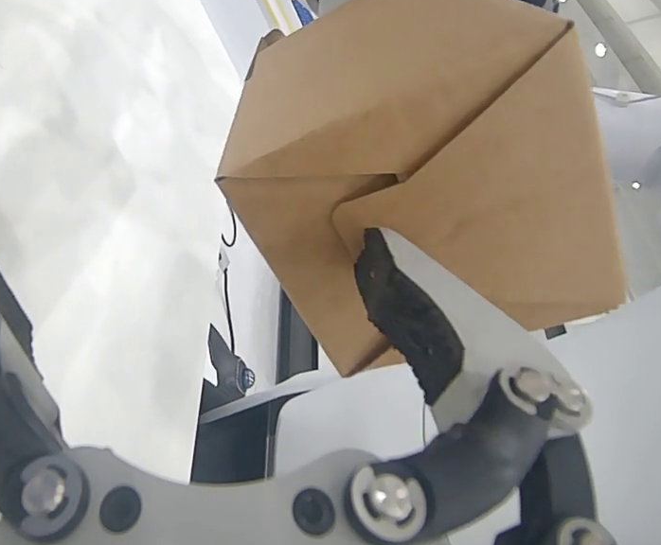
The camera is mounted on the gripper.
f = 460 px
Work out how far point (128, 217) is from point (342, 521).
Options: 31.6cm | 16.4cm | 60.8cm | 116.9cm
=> 31.6cm
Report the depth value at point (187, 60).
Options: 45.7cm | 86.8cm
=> 45.7cm
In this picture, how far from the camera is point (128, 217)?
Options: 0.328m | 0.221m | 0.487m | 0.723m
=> 0.328m
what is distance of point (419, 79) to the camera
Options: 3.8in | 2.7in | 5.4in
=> 3.8in
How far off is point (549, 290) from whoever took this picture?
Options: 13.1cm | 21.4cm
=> 13.1cm
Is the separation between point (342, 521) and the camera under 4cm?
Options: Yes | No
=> No
